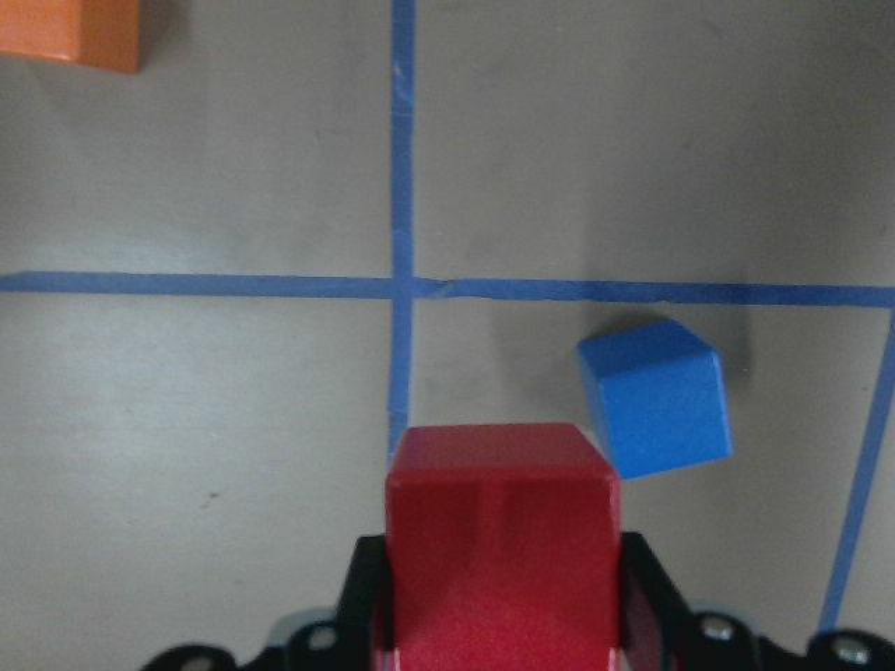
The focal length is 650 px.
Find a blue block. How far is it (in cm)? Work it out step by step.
Pixel: (653, 385)
Edge pixels: (641, 328), (673, 469)
Apparent size = sqrt((673 - 641)^2 + (469 - 328)^2) = 145 px
Physical size: about 6.4 cm
Depth = focal length * physical size / apparent size = 650 * 6.4 / 145 = 28.7 cm
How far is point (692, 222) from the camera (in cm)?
29.5
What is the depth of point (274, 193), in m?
0.29
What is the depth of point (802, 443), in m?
0.33
